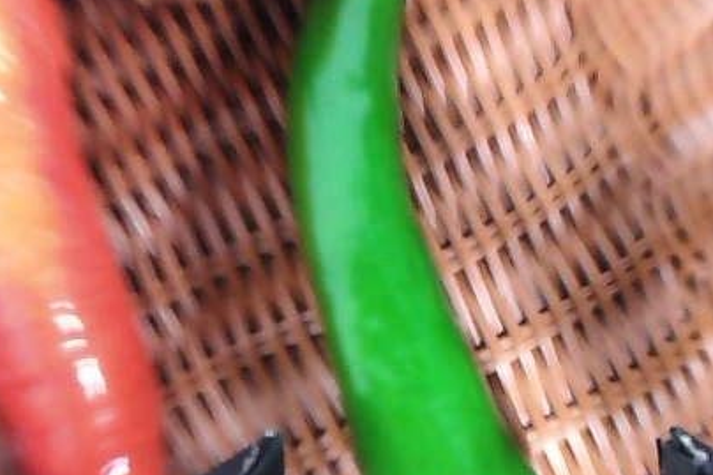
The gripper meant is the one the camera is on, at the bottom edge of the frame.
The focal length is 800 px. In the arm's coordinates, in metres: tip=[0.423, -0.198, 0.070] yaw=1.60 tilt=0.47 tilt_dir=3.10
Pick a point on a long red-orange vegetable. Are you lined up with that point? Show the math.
Long red-orange vegetable: pixel (30, 262)
Spot straight below the gripper: (473, 452)
Offset right in the picture ~ -0.078 m
Offset up in the picture ~ 0.034 m
Picture right, in the arm's axes = (cos(yaw), sin(yaw)) = (cos(1.60), sin(1.60)) = (-0.029, 1.000)
Picture up, in the arm's axes = (-sin(yaw), cos(yaw)) = (-1.000, -0.029)
Move = offset right * picture right + offset up * picture up = -0.078 * (-0.029, 1.000) + 0.034 * (-1.000, -0.029) = (-0.032, -0.079) m
New position = tip + move = (0.423, -0.198) + (-0.032, -0.079) = (0.391, -0.277) m
Distance to move = sqrt((-0.032)**2 + (-0.079)**2) = 0.085 m
Lined up (within 0.02 m)? 0.085 >= 0.02, so no
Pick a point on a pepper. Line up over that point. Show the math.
Pepper: pixel (401, 331)
Spot straight below the gripper: (473, 452)
Offset right in the picture ~ -0.013 m
Offset up in the picture ~ 0.021 m
Picture right, in the arm's axes = (cos(yaw), sin(yaw)) = (cos(1.60), sin(1.60)) = (-0.029, 1.000)
Picture up, in the arm's axes = (-sin(yaw), cos(yaw)) = (-1.000, -0.029)
Move = offset right * picture right + offset up * picture up = -0.013 * (-0.029, 1.000) + 0.021 * (-1.000, -0.029) = (-0.021, -0.014) m
New position = tip + move = (0.423, -0.198) + (-0.021, -0.014) = (0.402, -0.212) m
Distance to move = sqrt((-0.021)**2 + (-0.014)**2) = 0.025 m
Lined up before moving (within 0.02 m)? 0.025 >= 0.02, so no
